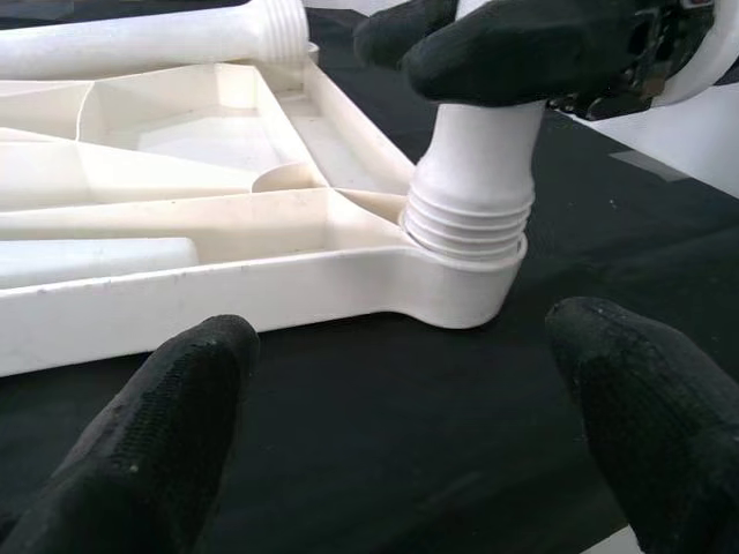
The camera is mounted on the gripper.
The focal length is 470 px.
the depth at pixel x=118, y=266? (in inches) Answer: approximately 7.0 inches
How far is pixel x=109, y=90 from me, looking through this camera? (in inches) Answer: approximately 12.4 inches
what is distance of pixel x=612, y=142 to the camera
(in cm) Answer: approximately 43.5 centimeters
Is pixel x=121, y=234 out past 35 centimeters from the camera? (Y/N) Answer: N
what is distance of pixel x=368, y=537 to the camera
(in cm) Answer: approximately 15.2 centimeters
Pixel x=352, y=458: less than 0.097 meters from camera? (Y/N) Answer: N
